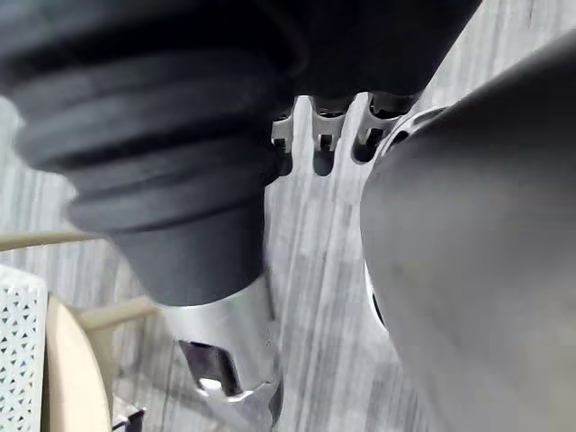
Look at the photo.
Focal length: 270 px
Query: the depth at the point at <147, 326>?
Result: 31.6 in.
Query: What's the camera's distance to the point at <334, 110>?
Result: 5.3 in.
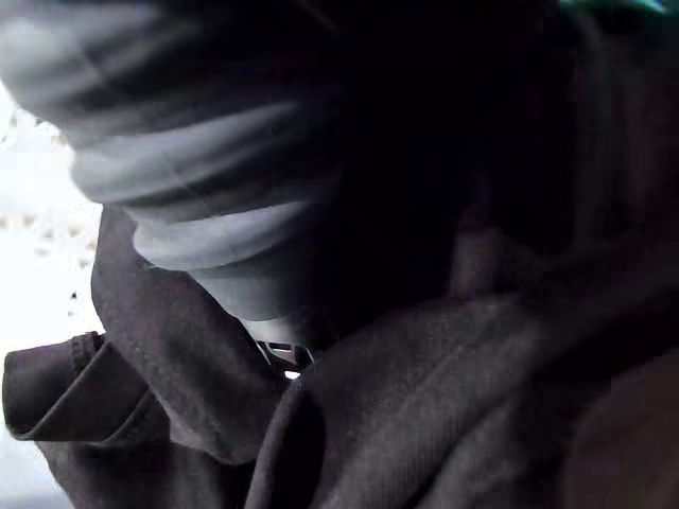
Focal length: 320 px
Query: the depth at the point at <604, 428>?
Result: 1.8 in.
Query: What's the camera's distance to the point at <572, 281>?
Result: 2.1 in.
